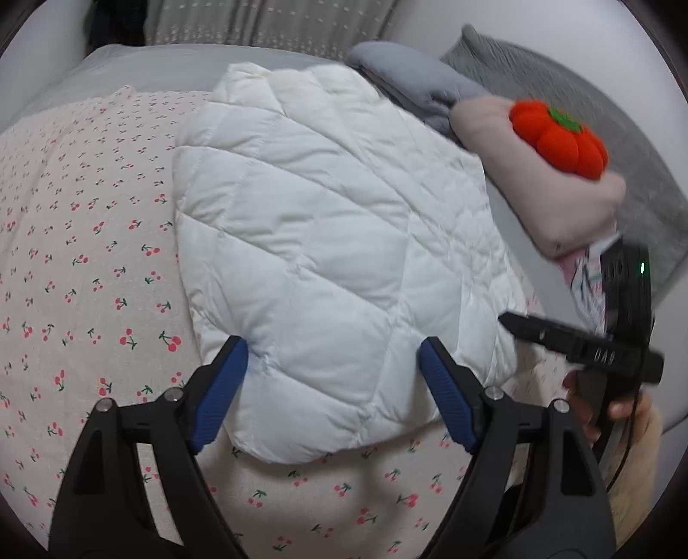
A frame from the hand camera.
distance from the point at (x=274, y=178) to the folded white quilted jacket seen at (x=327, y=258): 2.0 inches.
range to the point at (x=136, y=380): 5.5 inches.
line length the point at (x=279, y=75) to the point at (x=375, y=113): 3.0 inches.
